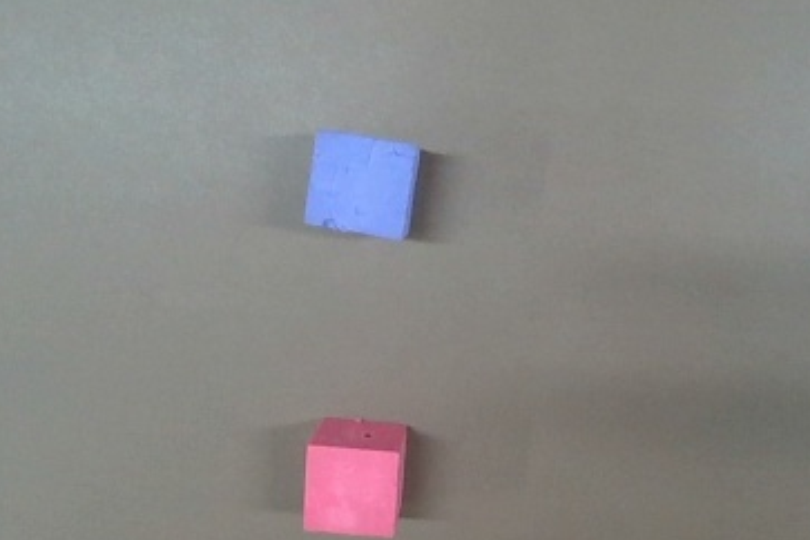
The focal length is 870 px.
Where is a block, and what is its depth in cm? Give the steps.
Location: (364, 177)
Opposite edges: (311, 177), (412, 193)
Apparent size = √((412 − 311)² + (193 − 177)²) = 102 px
Actual size ≈ 6.2 cm
Distance = focal length × actual size ÷ apparent size = 870 × 6.2 ÷ 102 = 52.9 cm
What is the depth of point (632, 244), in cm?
59.6
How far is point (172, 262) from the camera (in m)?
0.59
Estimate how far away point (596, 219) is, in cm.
59.3
